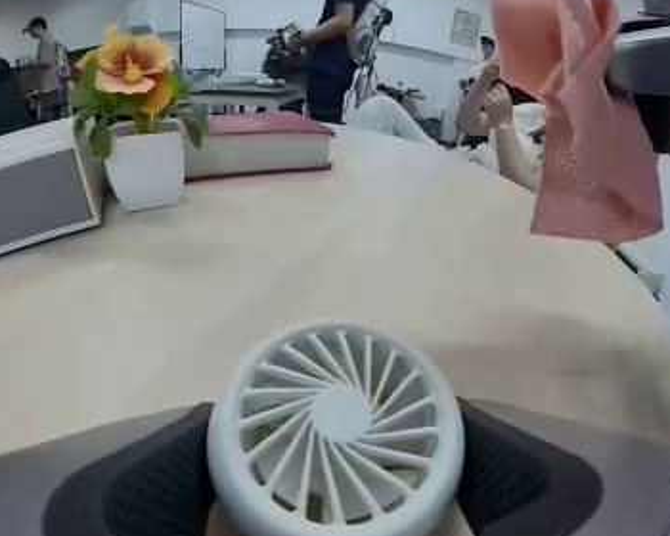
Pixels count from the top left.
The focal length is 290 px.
Q1. In this picture, how far from the camera is the small white hand fan @ (x=337, y=445), in inches? Digits only.
A1. 3.7

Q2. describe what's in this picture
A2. A gripper holds a round white slatted fan over a pale table with a potted flower, a book, a box and a hanging pink cloth, with people and equipment in the room behind.

Q3. From this vantage point, how far off is the spot at (x=268, y=194), in inches? Digits only.
A3. 11.2

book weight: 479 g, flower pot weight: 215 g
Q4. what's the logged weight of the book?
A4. 479 g

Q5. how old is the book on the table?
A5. Can't tell the book's age from a photo.

Q6. quick q: the pink cloth @ (x=569, y=92) under 5.2 in from the cam? Answer yes or no.
A6. Yes

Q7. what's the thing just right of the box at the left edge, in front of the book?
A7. orange flower in a white pot

